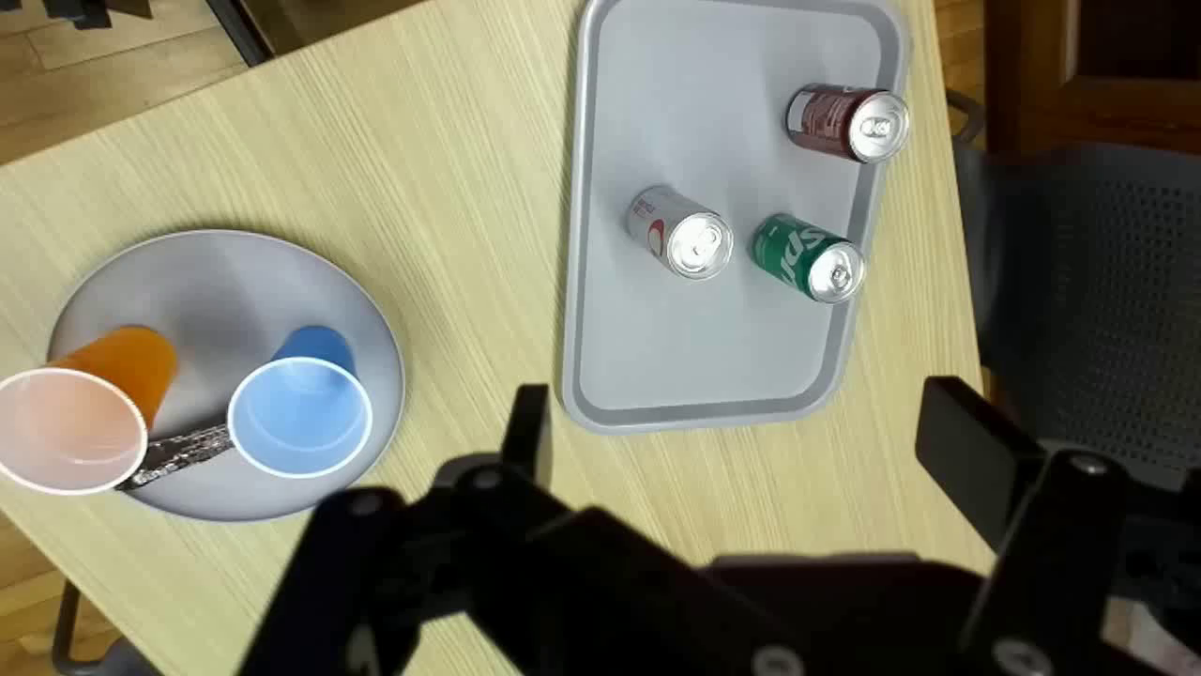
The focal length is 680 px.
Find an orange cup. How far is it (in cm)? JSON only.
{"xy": [81, 402], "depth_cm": 49.2}
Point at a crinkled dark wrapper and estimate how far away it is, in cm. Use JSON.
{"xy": [181, 452], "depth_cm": 55.8}
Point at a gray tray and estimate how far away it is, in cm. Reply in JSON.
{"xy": [710, 353], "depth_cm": 68.7}
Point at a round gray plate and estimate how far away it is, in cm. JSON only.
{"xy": [222, 287], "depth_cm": 54.5}
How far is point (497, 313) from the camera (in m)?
0.617
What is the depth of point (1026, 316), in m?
0.971
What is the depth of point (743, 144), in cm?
61.7
